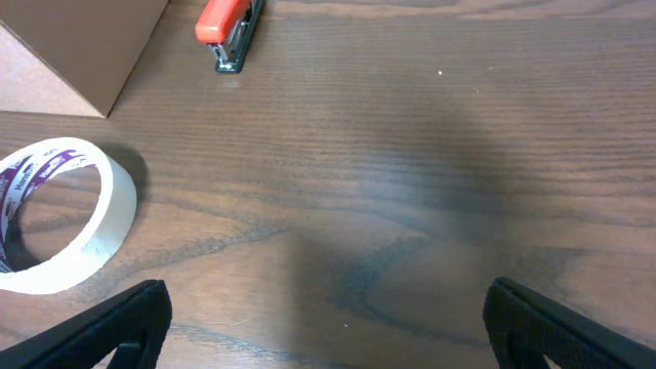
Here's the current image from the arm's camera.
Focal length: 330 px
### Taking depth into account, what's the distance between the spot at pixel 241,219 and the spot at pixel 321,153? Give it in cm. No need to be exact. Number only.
6

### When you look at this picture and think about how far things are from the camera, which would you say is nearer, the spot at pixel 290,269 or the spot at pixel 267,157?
spot at pixel 290,269

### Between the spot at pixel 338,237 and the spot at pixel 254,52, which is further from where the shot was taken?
spot at pixel 254,52

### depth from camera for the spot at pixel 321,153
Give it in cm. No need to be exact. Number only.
21

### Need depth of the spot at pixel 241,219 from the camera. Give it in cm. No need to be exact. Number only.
20

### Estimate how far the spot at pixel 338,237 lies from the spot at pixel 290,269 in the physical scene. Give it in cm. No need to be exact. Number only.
3

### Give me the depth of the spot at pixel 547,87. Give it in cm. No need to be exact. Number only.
22

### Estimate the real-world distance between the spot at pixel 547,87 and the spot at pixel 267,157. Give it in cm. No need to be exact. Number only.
19

